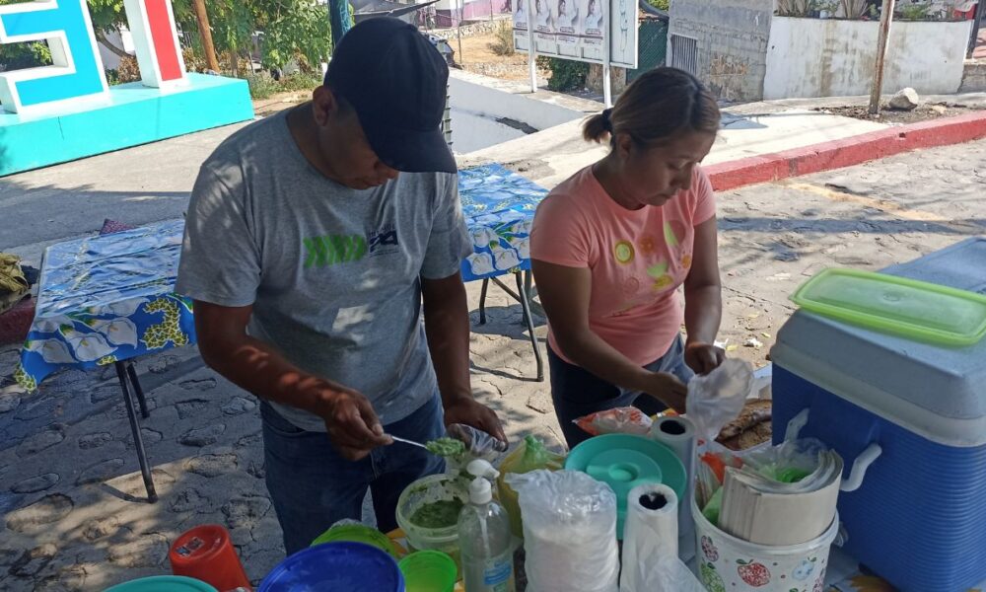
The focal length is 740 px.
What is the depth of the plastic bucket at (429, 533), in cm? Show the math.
Edge pixels: (413, 482), (460, 569)
Physical size ~ 19.1 cm
Size in the image = sqrt((460 - 413)**2 + (569 - 482)**2) = 99 px
Distance = focal length * physical size / size in the image = 740 * 19.1 / 99 = 142.8 cm
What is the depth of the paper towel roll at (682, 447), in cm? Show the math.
Edge pixels: (659, 415), (692, 561)
Physical size ~ 29.4 cm
Size in the image = sqrt((692 - 659)**2 + (561 - 415)**2) = 150 px
Distance = focal length * physical size / size in the image = 740 * 29.4 / 150 = 145.0 cm
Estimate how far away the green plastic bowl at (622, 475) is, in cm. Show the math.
Edge pixels: (565, 460), (623, 537)
Physical size ~ 18.1 cm
Size in the image = sqrt((623 - 565)**2 + (537 - 460)**2) = 96 px
Distance = focal length * physical size / size in the image = 740 * 18.1 / 96 = 139.5 cm
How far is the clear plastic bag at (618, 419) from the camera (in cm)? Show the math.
Edge pixels: (573, 421), (652, 420)
Physical size ~ 17.5 cm
Size in the image = sqrt((652 - 573)**2 + (421 - 420)**2) = 79 px
Distance = focal length * physical size / size in the image = 740 * 17.5 / 79 = 163.9 cm
